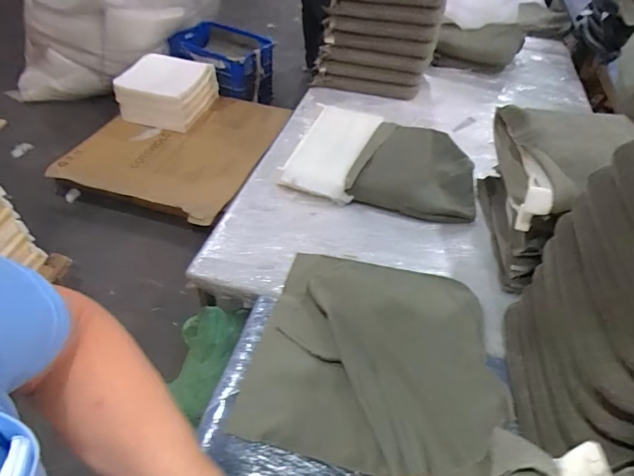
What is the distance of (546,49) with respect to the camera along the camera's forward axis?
2310 mm

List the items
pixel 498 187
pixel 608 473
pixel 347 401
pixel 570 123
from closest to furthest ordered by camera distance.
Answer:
pixel 608 473
pixel 347 401
pixel 570 123
pixel 498 187

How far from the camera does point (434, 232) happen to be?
1192 millimetres

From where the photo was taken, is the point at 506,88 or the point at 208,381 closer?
the point at 208,381

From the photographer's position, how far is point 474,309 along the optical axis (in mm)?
997

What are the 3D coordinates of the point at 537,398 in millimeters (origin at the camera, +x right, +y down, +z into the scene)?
(394, 288, 757)

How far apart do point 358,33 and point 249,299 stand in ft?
3.93

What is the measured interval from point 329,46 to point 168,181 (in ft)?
3.42

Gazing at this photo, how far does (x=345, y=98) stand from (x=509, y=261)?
1.03 m

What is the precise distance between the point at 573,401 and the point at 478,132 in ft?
3.92

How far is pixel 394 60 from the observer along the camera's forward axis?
170.5 centimetres

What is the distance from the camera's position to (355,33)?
1678 millimetres

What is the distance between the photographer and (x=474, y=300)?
1.01 metres

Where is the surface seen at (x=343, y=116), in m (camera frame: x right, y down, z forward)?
(0.093, -0.433, 1.506)

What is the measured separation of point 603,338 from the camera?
24.25 inches

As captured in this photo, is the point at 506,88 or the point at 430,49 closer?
the point at 430,49

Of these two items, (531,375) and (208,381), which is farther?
(208,381)

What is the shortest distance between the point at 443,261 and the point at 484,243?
0.467 feet

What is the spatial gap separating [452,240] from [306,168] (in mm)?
483

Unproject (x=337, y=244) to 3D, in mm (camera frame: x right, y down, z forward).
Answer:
(53, 17, 1125)

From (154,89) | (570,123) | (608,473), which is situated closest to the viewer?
(608,473)

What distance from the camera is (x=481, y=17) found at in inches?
83.79

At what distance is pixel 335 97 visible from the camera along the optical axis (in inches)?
69.36
